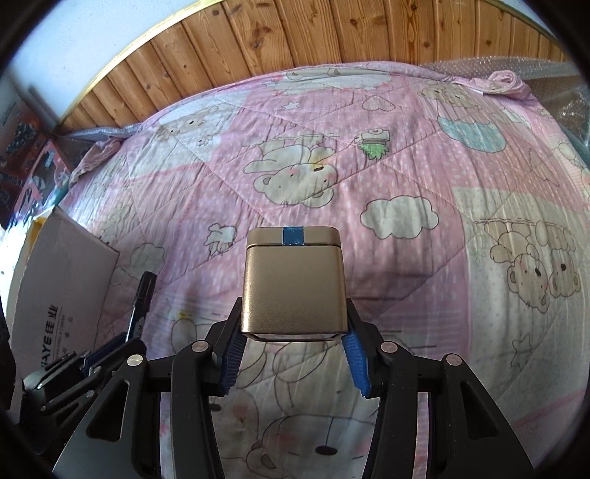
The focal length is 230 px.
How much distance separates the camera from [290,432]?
11.6 centimetres

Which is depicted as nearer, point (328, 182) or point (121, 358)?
point (121, 358)

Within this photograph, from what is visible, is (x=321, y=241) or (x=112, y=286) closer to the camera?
(x=321, y=241)

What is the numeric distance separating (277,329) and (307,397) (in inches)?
3.08

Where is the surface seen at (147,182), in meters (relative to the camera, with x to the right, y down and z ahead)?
(-0.232, -0.098, 0.303)

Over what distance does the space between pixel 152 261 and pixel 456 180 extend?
33.1cm

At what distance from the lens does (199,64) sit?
33.5cm

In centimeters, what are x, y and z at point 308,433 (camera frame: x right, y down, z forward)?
(1.1, 12.7, 11.3)

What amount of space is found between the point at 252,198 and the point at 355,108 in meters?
0.19

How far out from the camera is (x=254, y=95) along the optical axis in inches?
13.80

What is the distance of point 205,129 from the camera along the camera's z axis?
331 millimetres

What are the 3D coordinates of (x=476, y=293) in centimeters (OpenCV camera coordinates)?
(13.8, 3.7, 12.6)

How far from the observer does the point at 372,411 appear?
0.11 metres

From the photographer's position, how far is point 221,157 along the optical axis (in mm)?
272

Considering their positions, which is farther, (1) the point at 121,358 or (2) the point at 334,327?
(1) the point at 121,358

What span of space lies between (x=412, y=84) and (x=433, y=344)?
0.39 meters

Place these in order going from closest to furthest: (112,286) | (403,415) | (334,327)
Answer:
1. (403,415)
2. (334,327)
3. (112,286)

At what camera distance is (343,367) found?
132mm

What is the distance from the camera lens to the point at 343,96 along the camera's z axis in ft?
0.93

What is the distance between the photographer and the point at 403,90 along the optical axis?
0.877ft

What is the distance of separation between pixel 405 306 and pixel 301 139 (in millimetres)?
211

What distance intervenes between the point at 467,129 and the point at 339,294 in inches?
11.46

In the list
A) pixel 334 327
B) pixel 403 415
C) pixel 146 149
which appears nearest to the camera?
pixel 403 415
